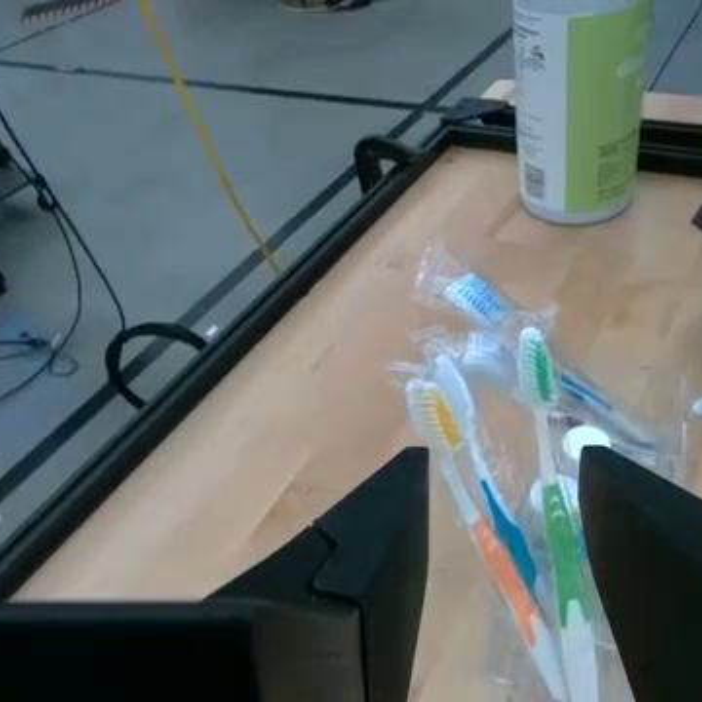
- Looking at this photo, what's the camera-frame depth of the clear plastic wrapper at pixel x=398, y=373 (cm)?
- 47.7 cm.
